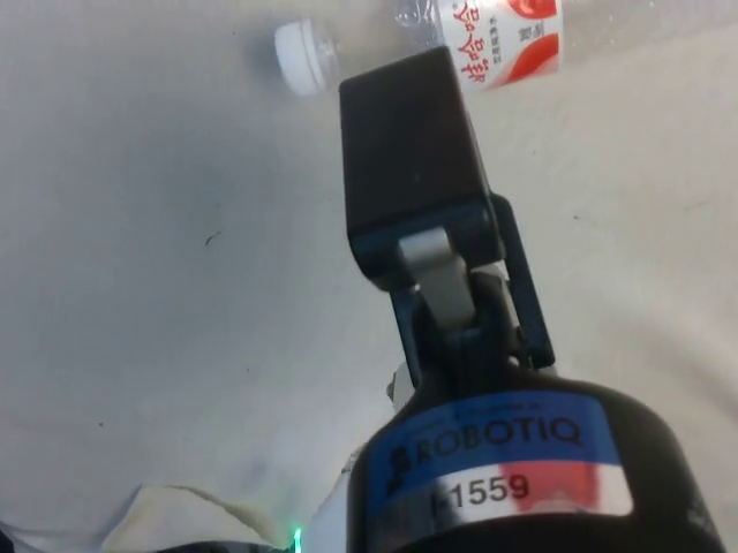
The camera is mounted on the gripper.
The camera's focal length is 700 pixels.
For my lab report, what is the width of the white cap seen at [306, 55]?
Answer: 1.8 cm
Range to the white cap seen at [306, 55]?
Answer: 31.2 cm
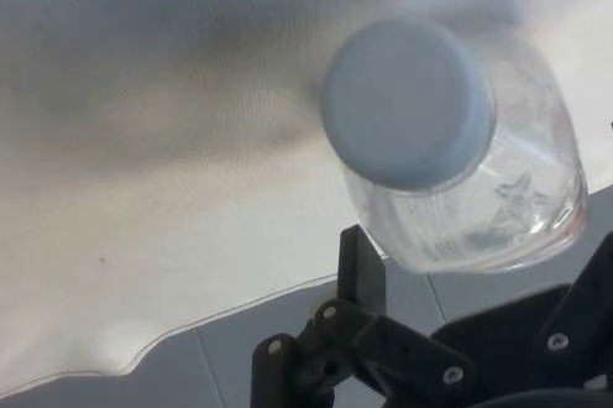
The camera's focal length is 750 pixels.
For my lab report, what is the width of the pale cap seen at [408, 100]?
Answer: 3.2 cm
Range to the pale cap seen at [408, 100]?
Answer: 14.2 cm
